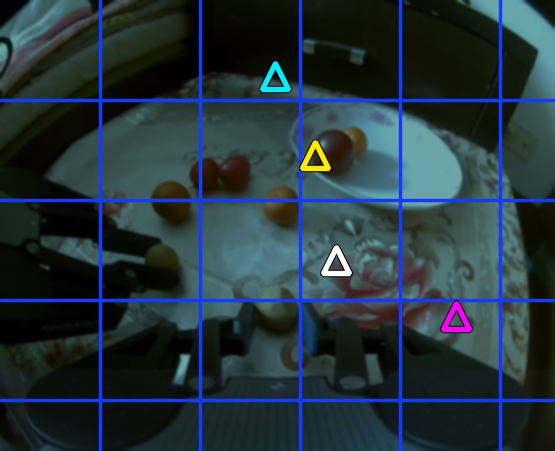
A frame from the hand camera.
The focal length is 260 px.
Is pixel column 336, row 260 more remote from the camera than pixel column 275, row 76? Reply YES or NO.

NO

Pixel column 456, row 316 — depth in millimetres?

149

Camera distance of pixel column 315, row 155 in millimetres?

208

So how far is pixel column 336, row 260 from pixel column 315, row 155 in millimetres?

91

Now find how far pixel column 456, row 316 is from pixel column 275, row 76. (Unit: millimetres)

389

